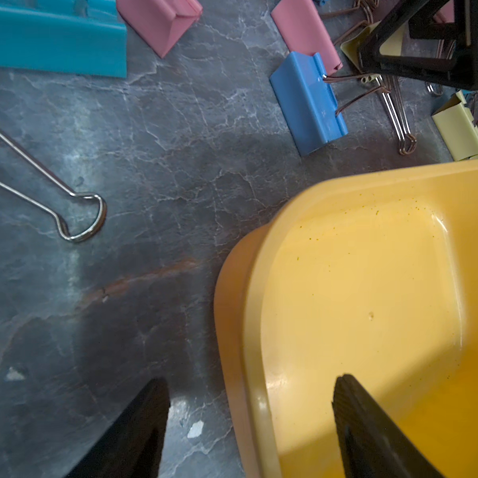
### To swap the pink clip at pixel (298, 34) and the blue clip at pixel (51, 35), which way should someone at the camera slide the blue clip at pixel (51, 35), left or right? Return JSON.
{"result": "right"}

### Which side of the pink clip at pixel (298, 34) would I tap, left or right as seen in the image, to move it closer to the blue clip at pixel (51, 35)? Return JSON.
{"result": "right"}

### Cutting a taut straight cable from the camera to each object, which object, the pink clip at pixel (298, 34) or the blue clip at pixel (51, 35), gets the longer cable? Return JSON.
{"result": "the pink clip"}

